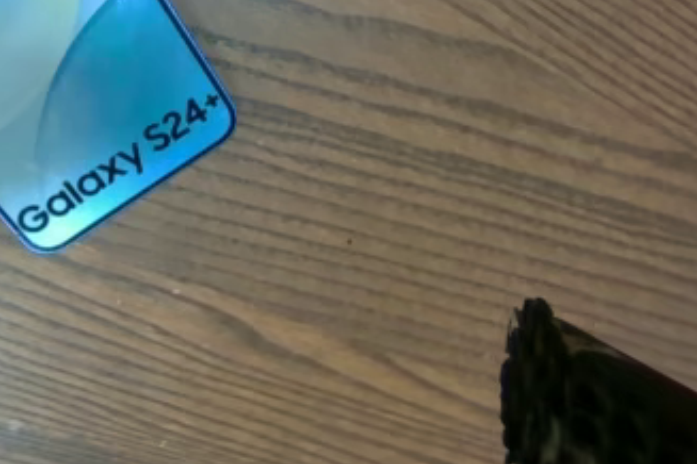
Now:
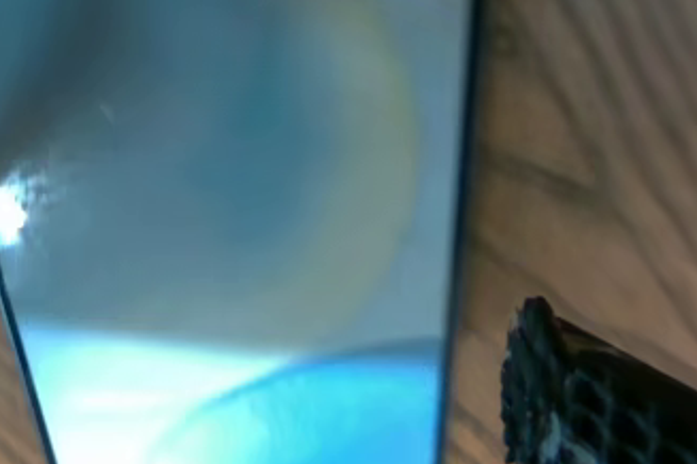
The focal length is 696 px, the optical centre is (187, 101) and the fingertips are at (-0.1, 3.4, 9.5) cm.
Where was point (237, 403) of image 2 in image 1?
[61, 84]
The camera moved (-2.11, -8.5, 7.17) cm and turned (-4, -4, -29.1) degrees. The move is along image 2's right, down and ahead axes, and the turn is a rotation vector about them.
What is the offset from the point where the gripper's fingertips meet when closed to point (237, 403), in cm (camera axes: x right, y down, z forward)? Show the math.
In image 1: (61, 84)
Lens distortion: small
Corrected for the turn = (61, 84) rotated by (4, 4, 29.1) degrees = (144, -9)
Shift in y = -9 − 403 = -412 px
Pixels from centre = -9 − 101 = -110 px
Depth = (focal length × move down − pixels from centre × move ahead) ÷ shift = (696 × (-8.5) − (-110) × 7.17) ÷ (-412) = (-5916 − (-788.7)) ÷ (-412) = -5127.3 ÷ (-412) = 12.4 cm
Right of the camera = (x − centre x) × depth ÷ focal length = (237 − 187) × 12.4 ÷ 696 = 0.9 cm
Down from the camera = (y − centre y) × depth ÷ focal length = (403 − 101) × 12.4 ÷ 696 = 5.4 cm
From the fingertips = (right, down, depth) − fingertips = (0.9, 5.4, 12.4) − (-0.1, 3.4, 9.5) = (1.0, 2.0, 2.9) cm
If I closed now, would that point be between the fingertips? no
